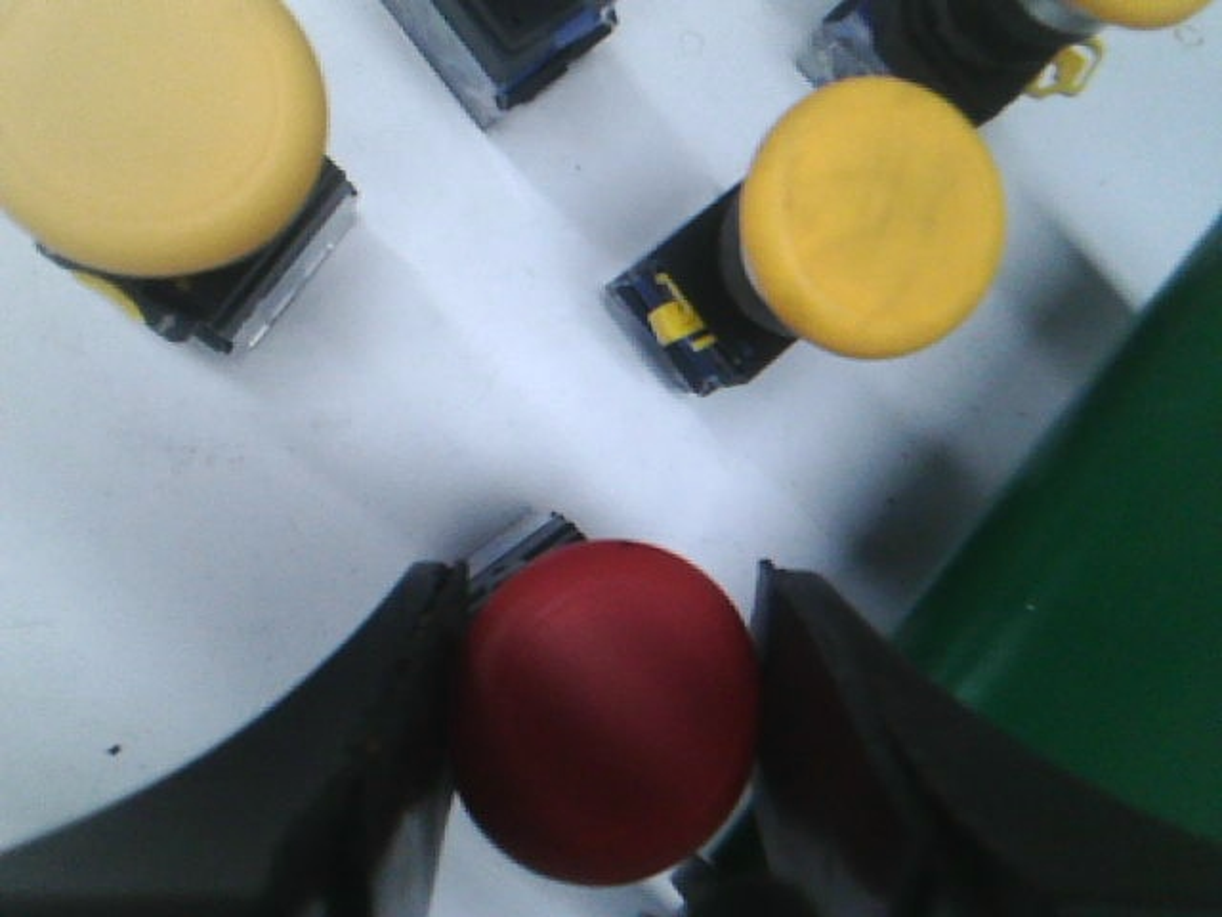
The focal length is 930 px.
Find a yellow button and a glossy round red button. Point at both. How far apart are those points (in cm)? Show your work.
Yellow button: pixel (871, 220), depth ≈ 12.6 cm
Glossy round red button: pixel (608, 692), depth ≈ 10.9 cm
Gap in the image plane ≈ 6.8 cm
Depth gap = 12.6 − 10.9 = 1.7 cm
Total distance = √(gap in the image plane² + depth gap²) = √(6.8² + 1.7²) = 7.0 cm
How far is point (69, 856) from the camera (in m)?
0.061
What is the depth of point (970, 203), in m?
0.130
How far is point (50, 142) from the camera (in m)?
0.101
